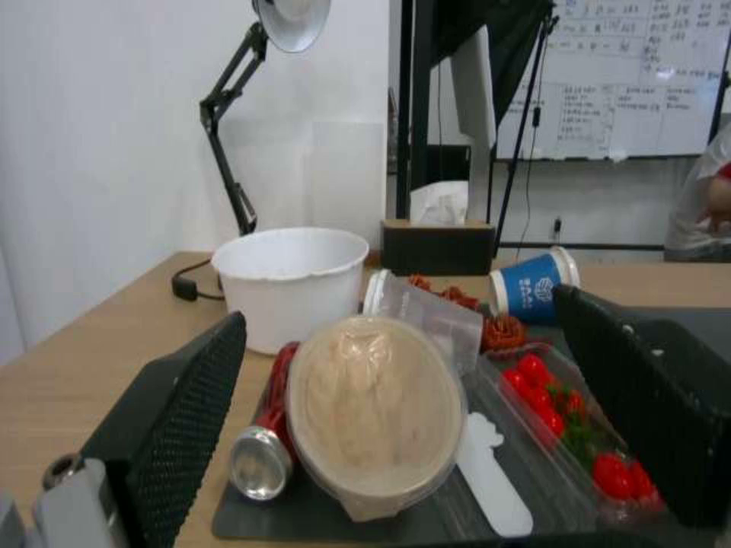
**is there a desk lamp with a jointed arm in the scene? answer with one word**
yes

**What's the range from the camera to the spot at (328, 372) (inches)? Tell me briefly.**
The spot at (328, 372) sits about 14.5 inches away.

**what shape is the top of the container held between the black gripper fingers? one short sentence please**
it's round.

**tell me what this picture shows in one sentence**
a gripper with black fingers is holding a film-covered container over a table with a white tub, cups, a can and other items, with a lamp and a whiteboard behind.

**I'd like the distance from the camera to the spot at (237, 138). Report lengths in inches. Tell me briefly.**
That's 31.9 inches.

